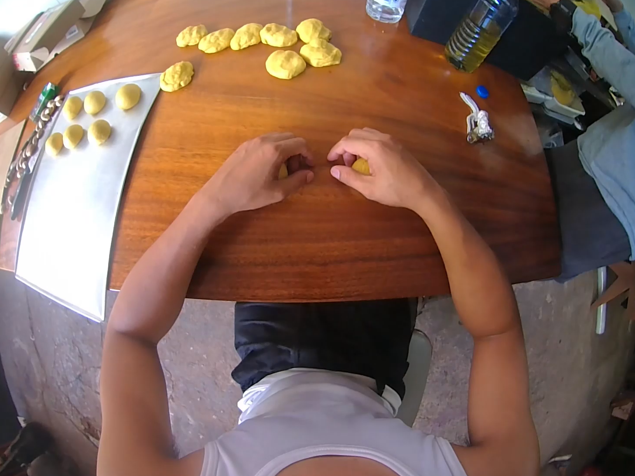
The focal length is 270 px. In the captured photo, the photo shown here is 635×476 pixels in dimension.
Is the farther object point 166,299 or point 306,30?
point 306,30

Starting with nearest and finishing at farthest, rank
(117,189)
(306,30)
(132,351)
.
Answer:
(132,351), (117,189), (306,30)

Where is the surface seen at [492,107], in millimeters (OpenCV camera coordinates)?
(351, -254, 403)

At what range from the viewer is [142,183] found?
1.120 feet

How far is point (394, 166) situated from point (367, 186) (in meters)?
0.042

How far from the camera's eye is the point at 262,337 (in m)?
0.539

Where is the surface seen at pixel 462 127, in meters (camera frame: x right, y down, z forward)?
(0.254, -0.190, 0.388)

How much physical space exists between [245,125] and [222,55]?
172mm

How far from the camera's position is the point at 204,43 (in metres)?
0.369

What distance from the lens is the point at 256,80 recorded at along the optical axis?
1.235ft

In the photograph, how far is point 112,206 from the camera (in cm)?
32.5

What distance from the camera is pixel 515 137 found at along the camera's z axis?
0.399 meters

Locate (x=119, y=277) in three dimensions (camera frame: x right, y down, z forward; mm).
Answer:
(-294, 61, 318)

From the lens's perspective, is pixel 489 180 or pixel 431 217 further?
pixel 489 180

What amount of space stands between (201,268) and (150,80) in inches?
14.52

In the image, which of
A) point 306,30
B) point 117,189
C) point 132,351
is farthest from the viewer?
point 306,30

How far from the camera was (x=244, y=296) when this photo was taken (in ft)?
1.097

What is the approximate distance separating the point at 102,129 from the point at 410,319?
0.727m

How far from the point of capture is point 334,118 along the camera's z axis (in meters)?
0.371

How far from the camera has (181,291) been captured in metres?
0.300

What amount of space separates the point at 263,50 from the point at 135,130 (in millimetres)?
263

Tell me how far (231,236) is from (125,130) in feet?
0.900

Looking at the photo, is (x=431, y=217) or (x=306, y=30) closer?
(x=431, y=217)
